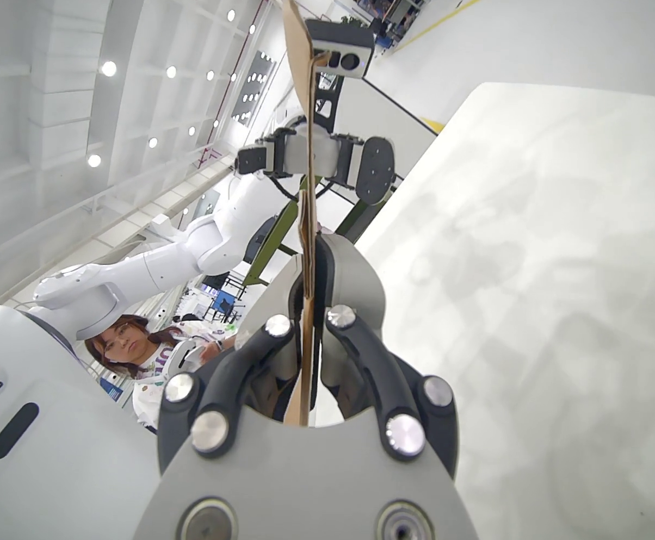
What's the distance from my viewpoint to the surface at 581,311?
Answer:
0.193 meters.
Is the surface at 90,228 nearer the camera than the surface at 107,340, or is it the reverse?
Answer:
The surface at 107,340.
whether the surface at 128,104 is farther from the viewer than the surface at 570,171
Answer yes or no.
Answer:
Yes.
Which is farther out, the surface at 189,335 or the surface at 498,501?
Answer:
The surface at 189,335.
